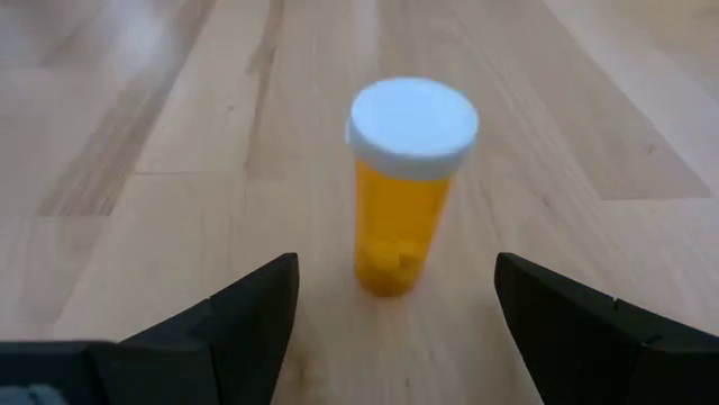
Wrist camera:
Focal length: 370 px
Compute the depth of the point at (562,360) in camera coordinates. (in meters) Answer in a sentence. In camera coordinates, the point at (562,360) has a depth of 0.076 m.
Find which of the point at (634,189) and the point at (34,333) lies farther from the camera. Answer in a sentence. Between the point at (634,189) and the point at (34,333), the greater distance from the camera belongs to the point at (634,189).
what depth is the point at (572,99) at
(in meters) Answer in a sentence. Along the camera's viewing axis, the point at (572,99) is 0.192 m out.
